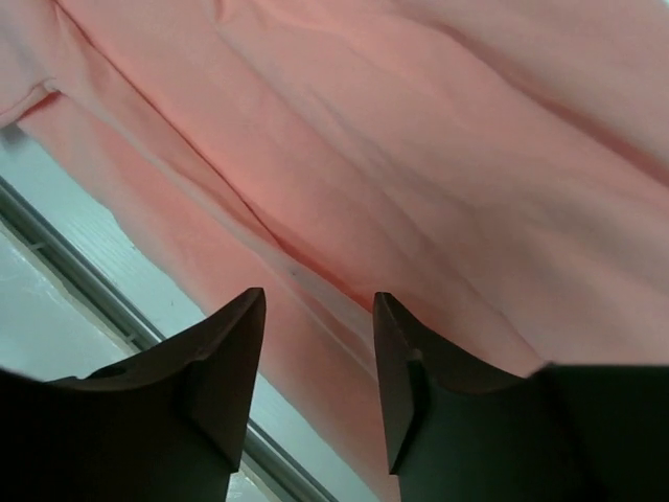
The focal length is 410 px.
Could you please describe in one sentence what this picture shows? A pinkish-orange piece of fabric with folds lies on a pale surface, with two dark gripper fingers in the foreground.
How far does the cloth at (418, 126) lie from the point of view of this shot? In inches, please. 6.2 in.
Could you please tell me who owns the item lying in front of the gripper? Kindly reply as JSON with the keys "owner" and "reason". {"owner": null, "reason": "The photo does not show who owns the item."}
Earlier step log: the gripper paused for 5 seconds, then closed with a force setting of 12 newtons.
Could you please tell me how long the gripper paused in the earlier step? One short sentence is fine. The gripper paused for 5 seconds.
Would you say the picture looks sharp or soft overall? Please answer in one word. Soft
